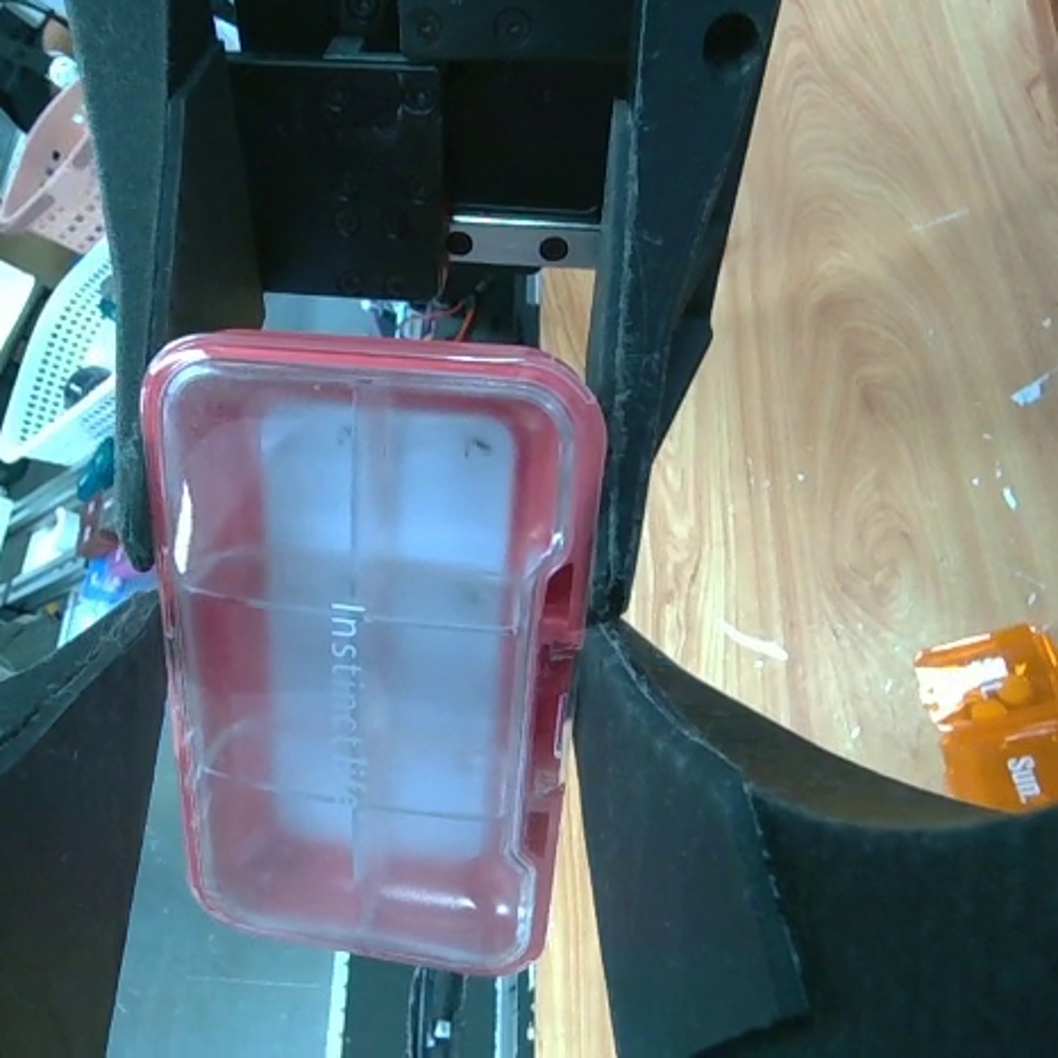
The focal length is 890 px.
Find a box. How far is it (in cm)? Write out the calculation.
Position in the image: (362, 675)
Endpoints: (166, 642), (574, 665)
Size in the image = sqrt((574 - 166)**2 + (665 - 642)**2) = 409 px
Actual size ~ 6.2 cm
Depth = focal length * actual size / size in the image = 890 * 6.2 / 409 = 13.5 cm
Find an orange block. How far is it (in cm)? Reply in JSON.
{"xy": [1006, 720], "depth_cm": 27.1}
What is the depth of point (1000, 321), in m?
0.338
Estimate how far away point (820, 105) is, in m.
0.439
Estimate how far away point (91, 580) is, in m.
0.799
